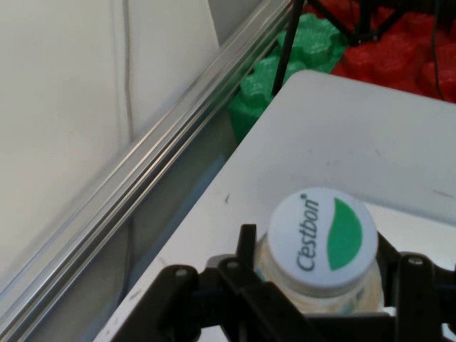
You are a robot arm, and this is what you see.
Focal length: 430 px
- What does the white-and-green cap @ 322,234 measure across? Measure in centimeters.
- Best guess: 3.7 centimeters.
